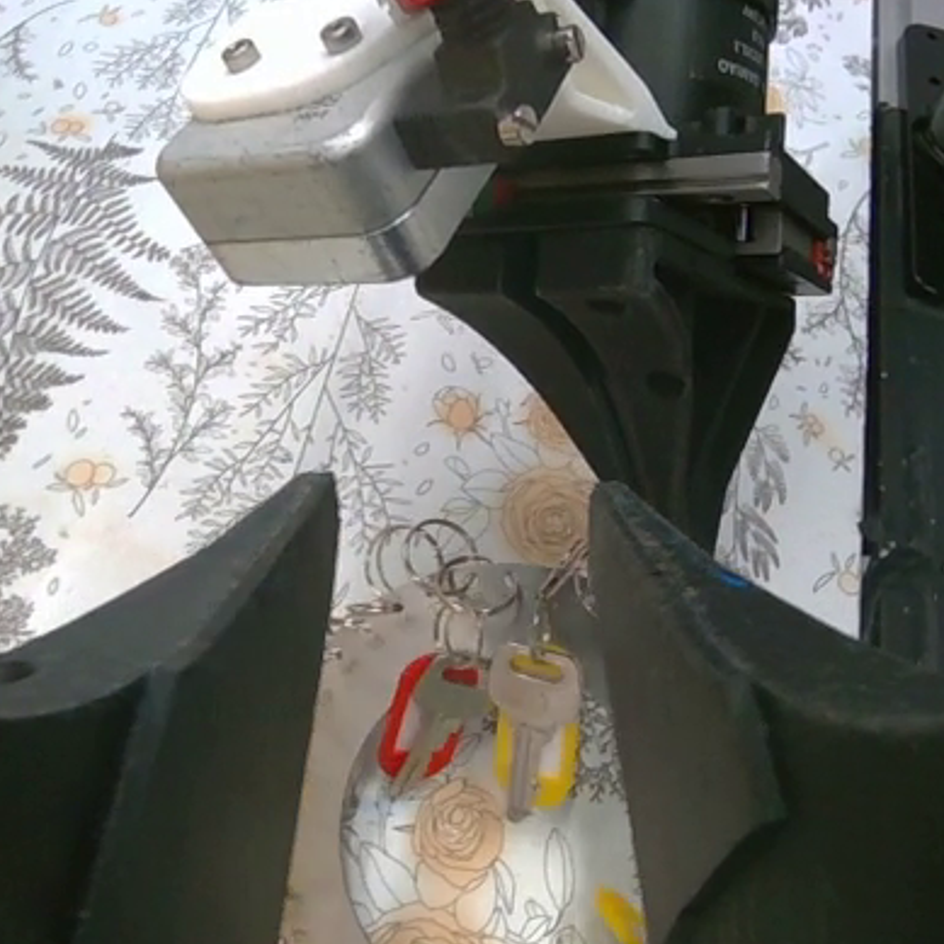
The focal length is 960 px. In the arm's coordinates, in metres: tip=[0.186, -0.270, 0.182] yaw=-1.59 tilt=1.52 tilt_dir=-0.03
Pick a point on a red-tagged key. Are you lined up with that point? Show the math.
Red-tagged key: at (394, 755)
Where the gripper would land if it went straight down: (415, 756)
Gap right in the image: about -0.006 m
Gap up in the image: about 0.001 m
Image right, in the arm's axes = (cos(yaw), sin(yaw)) = (cos(-1.59), sin(-1.59)) = (-0.019, -1.000)
Image up, in the arm's axes = (-sin(yaw), cos(yaw)) = (1.000, -0.019)
Move = gap right * image right + gap up * image up = -0.006 * (-0.019, -1.000) + 0.001 * (1.000, -0.019) = (0.001, 0.006) m
Target = tip + move = (0.186, -0.270) + (0.001, 0.006) = (0.187, -0.264) m
Distance to move = sqrt(0.001^2 + 0.006^2) = 0.006 m
Lined up (within 0.02 m)? 0.006 < 0.02, so yes
